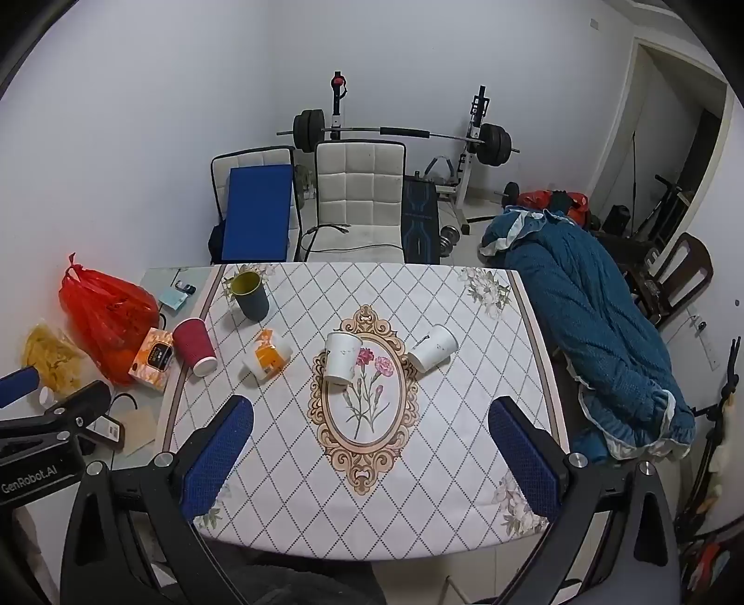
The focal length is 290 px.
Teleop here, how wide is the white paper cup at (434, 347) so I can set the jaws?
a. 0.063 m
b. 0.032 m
a. 0.063 m
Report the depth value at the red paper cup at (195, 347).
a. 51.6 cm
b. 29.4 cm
a. 51.6 cm
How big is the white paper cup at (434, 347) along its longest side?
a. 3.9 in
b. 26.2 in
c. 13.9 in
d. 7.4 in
a. 3.9 in
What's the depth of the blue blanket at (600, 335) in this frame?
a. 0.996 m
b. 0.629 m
a. 0.996 m
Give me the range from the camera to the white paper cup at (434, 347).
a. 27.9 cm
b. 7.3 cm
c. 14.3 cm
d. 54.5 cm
d. 54.5 cm
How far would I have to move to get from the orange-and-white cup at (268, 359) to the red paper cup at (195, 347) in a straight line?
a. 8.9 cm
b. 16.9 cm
b. 16.9 cm
